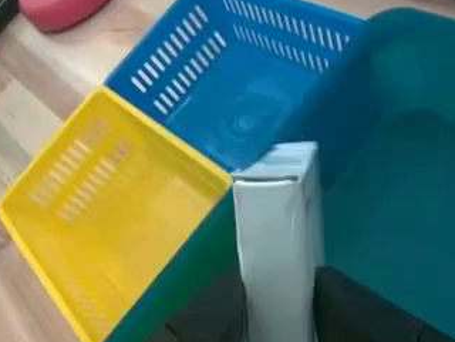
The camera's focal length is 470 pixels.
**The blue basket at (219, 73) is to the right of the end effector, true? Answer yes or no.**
no

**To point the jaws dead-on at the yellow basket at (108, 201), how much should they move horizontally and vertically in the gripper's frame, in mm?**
left by 107 mm, down by 67 mm

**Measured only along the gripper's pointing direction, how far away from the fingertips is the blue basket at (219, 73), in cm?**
27.8 cm

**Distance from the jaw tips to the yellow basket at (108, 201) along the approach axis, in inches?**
9.3 in

